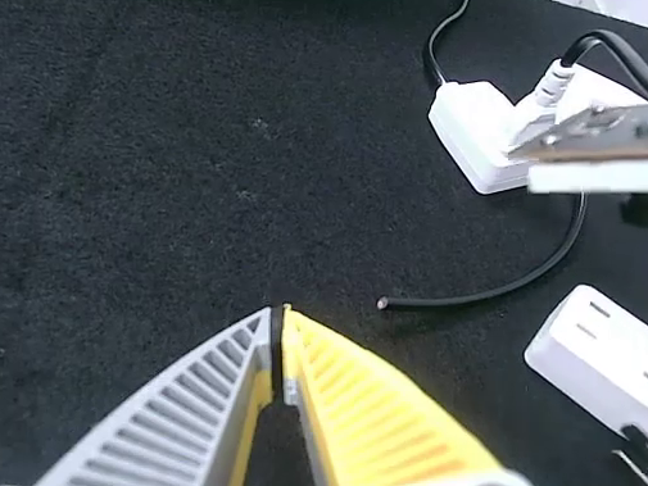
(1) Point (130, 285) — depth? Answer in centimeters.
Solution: 17 centimeters.
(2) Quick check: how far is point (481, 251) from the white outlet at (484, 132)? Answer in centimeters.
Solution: 5 centimeters.
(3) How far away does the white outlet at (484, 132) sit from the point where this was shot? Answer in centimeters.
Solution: 23 centimeters.
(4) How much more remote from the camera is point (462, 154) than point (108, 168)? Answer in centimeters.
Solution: 4 centimeters.
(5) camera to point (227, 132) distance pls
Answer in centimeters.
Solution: 22 centimeters.
